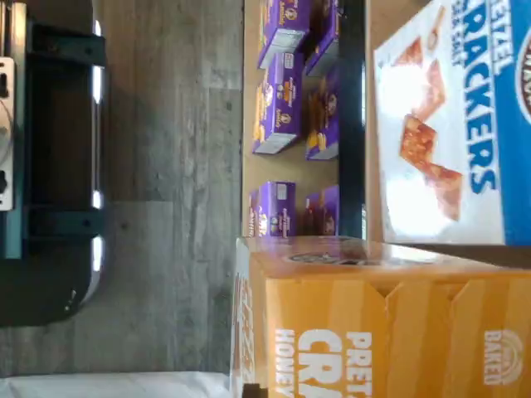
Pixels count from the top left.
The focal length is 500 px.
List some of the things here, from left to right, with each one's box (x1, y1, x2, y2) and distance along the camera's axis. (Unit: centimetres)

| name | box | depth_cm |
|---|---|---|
| purple snack box | [248, 190, 259, 237] | 94.6 |
| purple snack box | [252, 53, 304, 154] | 82.8 |
| purple snack box | [258, 0, 311, 69] | 84.3 |
| purple snack box | [258, 182, 295, 237] | 81.2 |
| purple snack box | [305, 0, 340, 76] | 93.2 |
| purple snack box | [306, 66, 339, 160] | 92.7 |
| purple snack box | [323, 186, 339, 235] | 86.6 |
| blue white cracker box | [374, 0, 531, 245] | 26.9 |

